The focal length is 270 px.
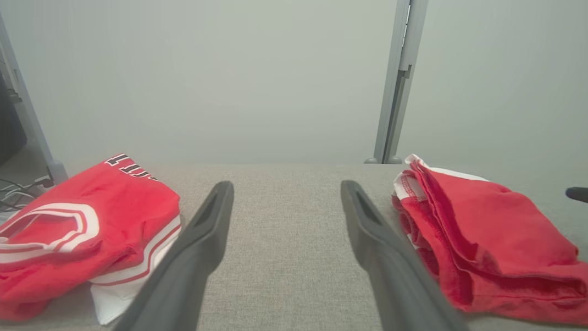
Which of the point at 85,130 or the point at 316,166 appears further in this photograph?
the point at 85,130

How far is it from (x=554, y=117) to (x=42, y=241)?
113.8 cm

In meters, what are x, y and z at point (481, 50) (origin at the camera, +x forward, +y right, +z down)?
(0.680, 0.486, -0.296)

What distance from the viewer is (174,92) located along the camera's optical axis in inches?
27.64

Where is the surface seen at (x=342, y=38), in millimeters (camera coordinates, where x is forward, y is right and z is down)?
(657, 120, -314)

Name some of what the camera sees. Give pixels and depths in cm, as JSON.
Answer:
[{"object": "folded garment", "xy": [490, 240], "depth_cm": 22.9}]

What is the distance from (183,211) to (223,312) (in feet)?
0.510

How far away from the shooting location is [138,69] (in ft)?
2.192

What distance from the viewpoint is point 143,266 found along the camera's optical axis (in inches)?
8.66

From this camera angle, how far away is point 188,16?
2.031 ft

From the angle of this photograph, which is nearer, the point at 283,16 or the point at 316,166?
the point at 316,166

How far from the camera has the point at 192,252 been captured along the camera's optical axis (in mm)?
72

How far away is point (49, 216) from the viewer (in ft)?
0.859

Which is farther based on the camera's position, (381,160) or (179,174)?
(381,160)

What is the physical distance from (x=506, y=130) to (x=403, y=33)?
1.431ft

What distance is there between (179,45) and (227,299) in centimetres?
62.2

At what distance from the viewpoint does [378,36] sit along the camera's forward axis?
0.659m

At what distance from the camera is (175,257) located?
7.0 cm
